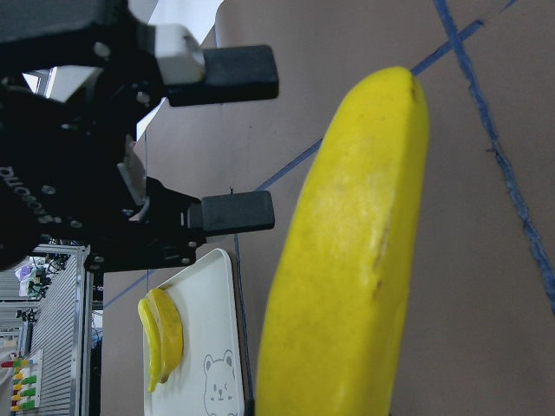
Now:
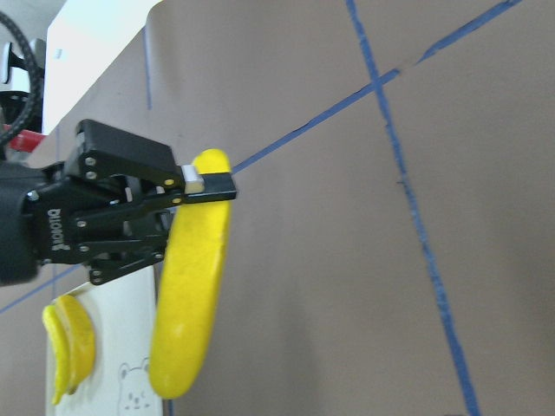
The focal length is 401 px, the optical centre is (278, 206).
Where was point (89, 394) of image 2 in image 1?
[179, 384]
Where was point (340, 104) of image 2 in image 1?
[414, 70]
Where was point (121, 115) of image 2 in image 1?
[197, 114]
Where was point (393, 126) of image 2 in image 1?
[478, 86]
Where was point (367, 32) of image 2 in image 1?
out of view
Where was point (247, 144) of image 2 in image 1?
[316, 127]
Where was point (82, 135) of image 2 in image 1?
moved
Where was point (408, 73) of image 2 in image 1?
[494, 22]
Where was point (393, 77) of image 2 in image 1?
[474, 30]
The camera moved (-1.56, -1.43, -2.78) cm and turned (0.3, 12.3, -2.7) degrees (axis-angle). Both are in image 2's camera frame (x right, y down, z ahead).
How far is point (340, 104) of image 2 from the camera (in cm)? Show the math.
Match in image 1: (414, 70)
Lens distortion: small
With the camera's turn undone = (414, 70) rotated by (-0.3, -12.3, 2.7) degrees = (329, 83)
Disparity in y = 83 - 104 = -21 px
Pixels from centre = 83 - 206 = -123 px
Depth = (focal length · move down - pixels from centre · move ahead) / disparity = (401 · (-1.43) - (-123) · (-2.78)) / (-21) = (-573.43 - 341.94) / (-21) = -915.37 / (-21) = 43.6 cm
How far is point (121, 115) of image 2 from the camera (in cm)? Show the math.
Match in image 1: (197, 114)
Lens distortion: small
With the camera's turn undone = (197, 114) rotated by (-0.3, -12.3, 2.7) degrees = (107, 104)
Disparity in x = 107 - 121 = -14 px
Pixels from centre = 107 - 278 = -171 px
Depth = (focal length · move right - pixels from centre · move ahead) / disparity = (401 · (-1.56) - (-171) · (-2.78)) / (-14) = (-625.56 - 475.38) / (-14) = -1100.94 / (-14) = 78.6 cm
